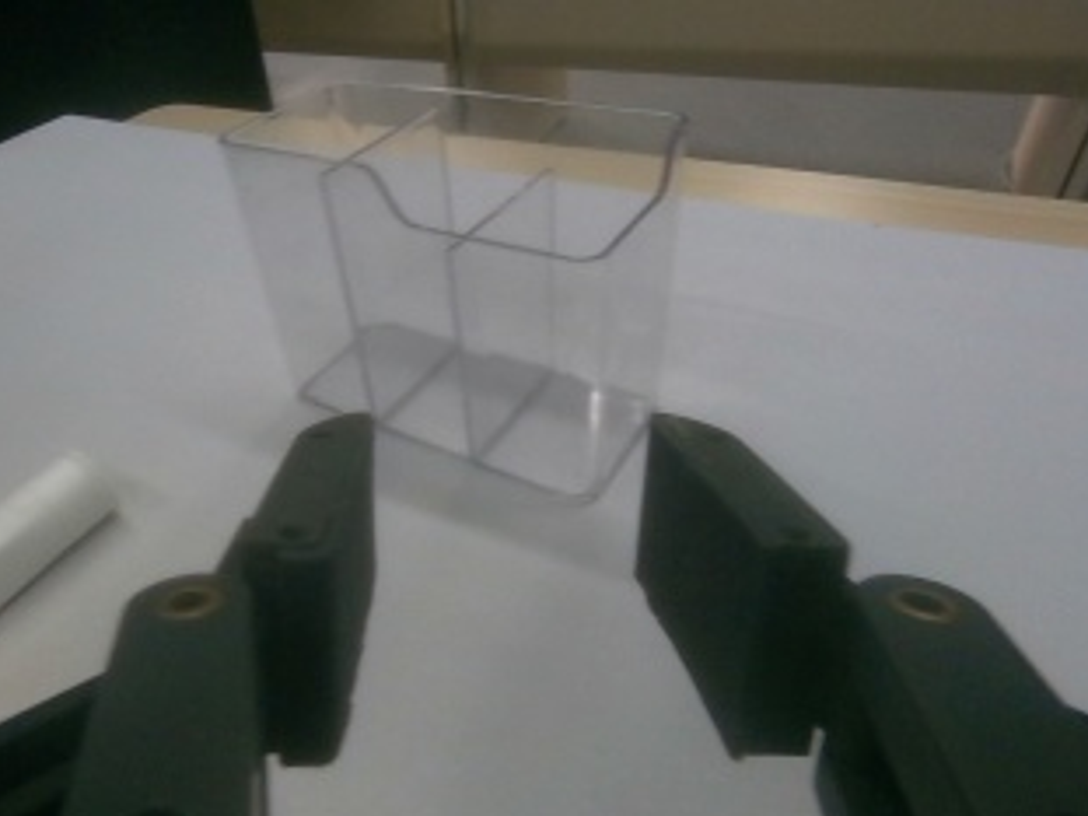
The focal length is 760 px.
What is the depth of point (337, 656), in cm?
7.6
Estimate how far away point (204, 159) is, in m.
0.509
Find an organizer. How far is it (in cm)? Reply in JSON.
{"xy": [460, 211], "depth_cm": 29.2}
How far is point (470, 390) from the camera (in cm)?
24.1
